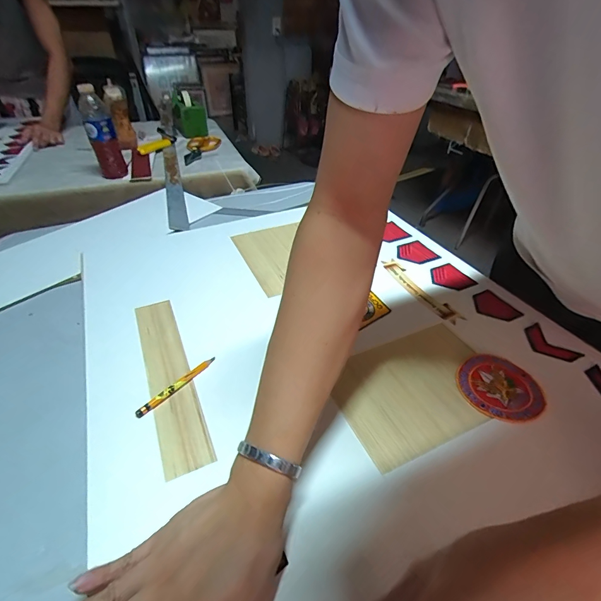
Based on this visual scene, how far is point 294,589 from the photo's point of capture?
269mm

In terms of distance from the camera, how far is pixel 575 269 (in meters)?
0.299

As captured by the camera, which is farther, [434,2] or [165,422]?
[165,422]

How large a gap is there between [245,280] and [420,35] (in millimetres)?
594

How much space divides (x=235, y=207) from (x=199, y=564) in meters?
0.665

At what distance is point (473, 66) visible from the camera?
0.741 feet

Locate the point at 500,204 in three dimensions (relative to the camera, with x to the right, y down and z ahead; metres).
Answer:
(1.177, -0.567, 2.125)

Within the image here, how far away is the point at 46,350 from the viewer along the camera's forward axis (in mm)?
487

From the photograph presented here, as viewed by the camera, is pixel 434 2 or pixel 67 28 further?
pixel 67 28

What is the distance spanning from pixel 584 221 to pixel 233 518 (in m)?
0.326

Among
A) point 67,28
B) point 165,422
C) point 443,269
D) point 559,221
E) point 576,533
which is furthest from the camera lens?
point 67,28

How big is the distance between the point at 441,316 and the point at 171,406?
372 mm

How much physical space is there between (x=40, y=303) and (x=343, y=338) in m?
0.491

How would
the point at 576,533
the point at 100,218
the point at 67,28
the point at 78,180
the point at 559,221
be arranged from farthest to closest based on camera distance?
the point at 67,28 > the point at 78,180 > the point at 100,218 > the point at 559,221 > the point at 576,533

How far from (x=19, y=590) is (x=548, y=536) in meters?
0.367

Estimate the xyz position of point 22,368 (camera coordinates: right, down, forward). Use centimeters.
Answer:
(-35.4, 8.6, 46.0)

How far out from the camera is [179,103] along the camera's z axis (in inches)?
46.22

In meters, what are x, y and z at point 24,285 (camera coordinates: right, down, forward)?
(-0.560, -0.031, 0.733)

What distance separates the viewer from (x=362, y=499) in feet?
1.052

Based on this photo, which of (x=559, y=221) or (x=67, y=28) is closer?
(x=559, y=221)

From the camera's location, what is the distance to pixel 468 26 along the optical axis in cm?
20.9

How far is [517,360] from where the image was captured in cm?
46.4

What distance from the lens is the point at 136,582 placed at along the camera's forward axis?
0.253m
